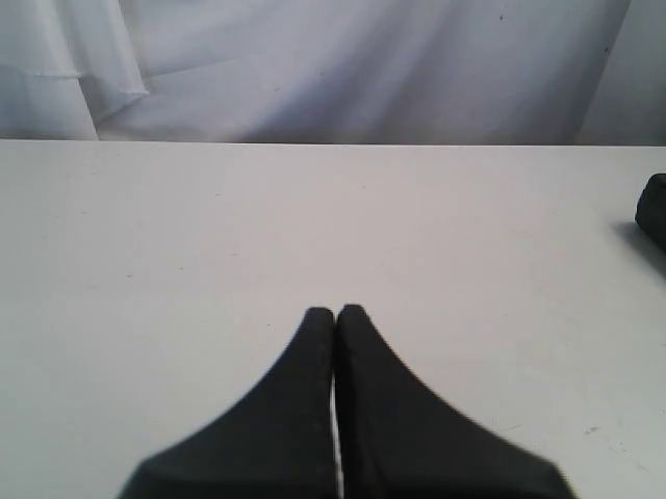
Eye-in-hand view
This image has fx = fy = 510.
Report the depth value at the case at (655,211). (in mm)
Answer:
466 mm
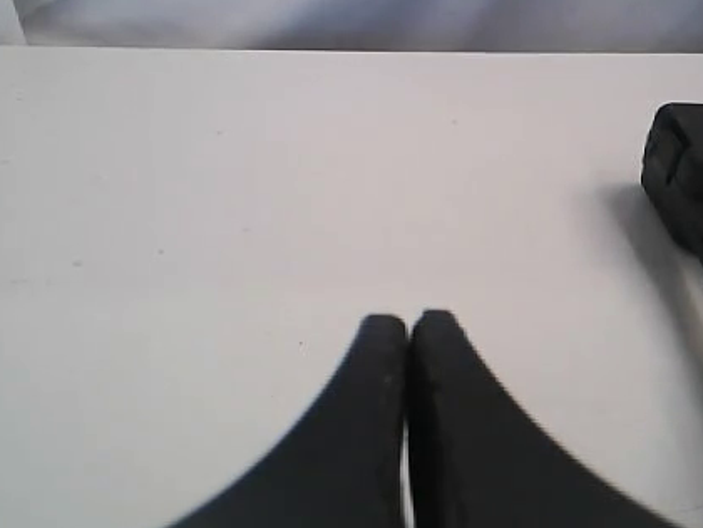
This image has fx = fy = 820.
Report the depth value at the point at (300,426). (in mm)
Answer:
86 mm
